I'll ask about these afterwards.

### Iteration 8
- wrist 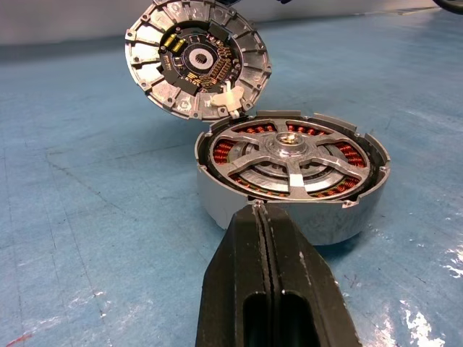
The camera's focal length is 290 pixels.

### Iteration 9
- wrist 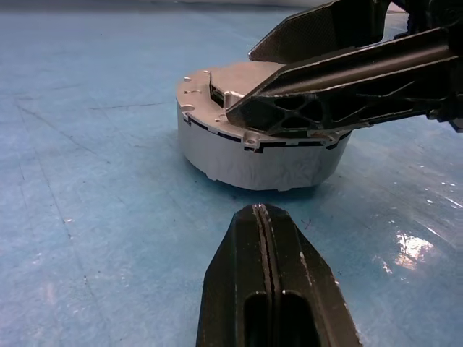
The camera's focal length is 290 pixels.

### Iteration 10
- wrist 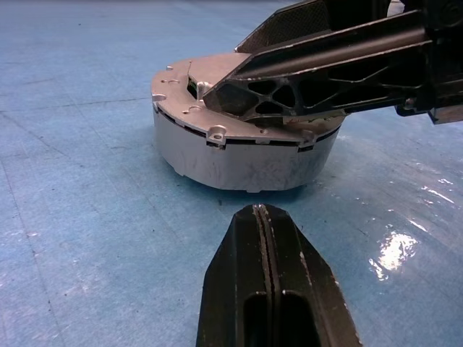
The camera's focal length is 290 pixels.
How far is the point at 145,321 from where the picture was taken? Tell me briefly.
About 8.7cm from the camera.
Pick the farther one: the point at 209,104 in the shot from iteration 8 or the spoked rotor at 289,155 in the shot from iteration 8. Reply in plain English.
The point at 209,104 in the shot from iteration 8, by depth.
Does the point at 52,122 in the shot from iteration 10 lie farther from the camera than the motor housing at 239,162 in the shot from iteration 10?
Yes.
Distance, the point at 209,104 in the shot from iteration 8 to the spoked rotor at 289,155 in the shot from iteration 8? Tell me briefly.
~6.2cm
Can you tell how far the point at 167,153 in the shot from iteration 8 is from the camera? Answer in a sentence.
It's about 20.4cm away.
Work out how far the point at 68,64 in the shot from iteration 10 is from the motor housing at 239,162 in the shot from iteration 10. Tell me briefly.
About 19.2cm apart.
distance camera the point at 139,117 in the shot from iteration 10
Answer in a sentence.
Its depth is about 17.6cm.
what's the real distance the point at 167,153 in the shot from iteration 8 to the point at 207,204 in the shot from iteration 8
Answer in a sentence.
I'd say 8.6cm.
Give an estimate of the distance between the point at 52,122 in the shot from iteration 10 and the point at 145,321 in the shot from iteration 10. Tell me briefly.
Roughly 13.1cm in a straight line.
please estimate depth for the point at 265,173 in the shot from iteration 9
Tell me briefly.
About 12.9cm.
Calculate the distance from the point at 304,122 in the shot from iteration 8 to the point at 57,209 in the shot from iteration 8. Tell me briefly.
About 14.8cm, straight-line.
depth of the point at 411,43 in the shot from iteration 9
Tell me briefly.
Approximately 8.6cm.
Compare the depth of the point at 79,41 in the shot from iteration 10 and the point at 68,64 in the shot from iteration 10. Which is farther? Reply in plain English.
The point at 79,41 in the shot from iteration 10, I'd say.
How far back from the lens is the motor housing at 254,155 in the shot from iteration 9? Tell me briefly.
Estimated at 12.4cm.
